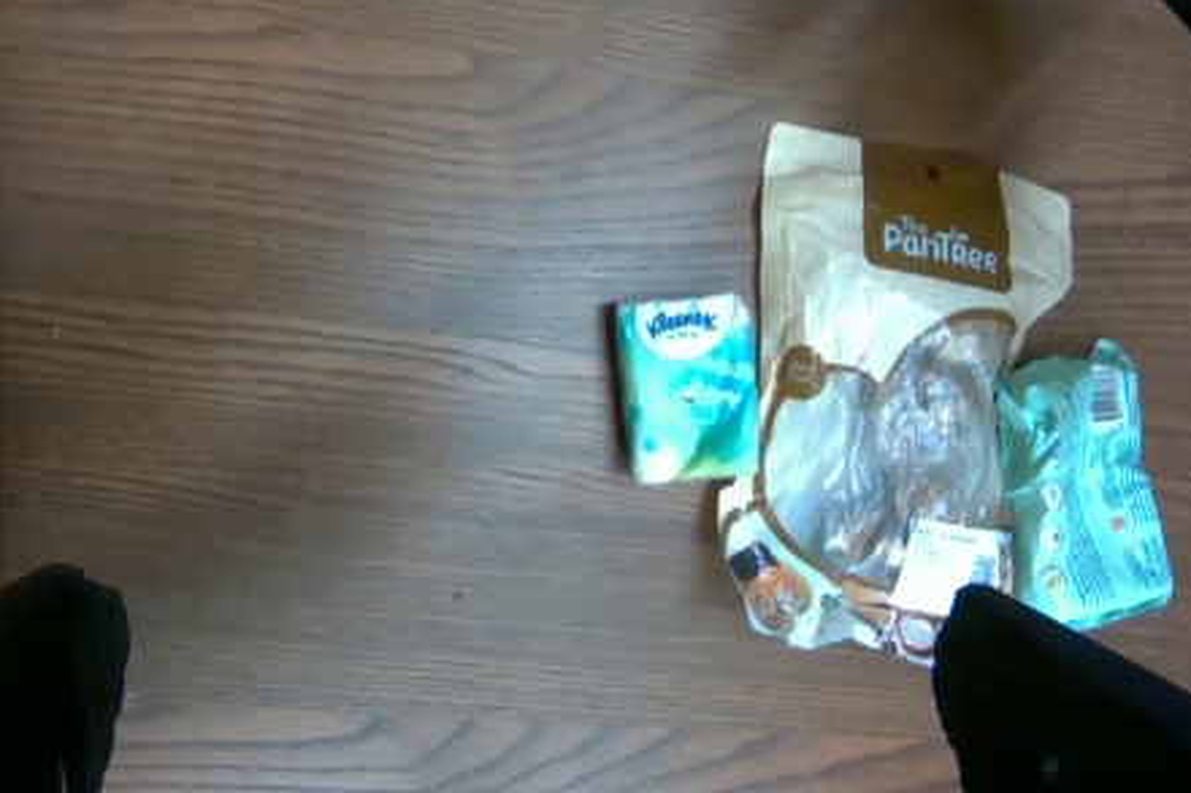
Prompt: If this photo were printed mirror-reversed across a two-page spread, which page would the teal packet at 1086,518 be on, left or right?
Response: Left

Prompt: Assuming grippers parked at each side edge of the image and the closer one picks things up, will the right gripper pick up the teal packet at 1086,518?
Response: Yes

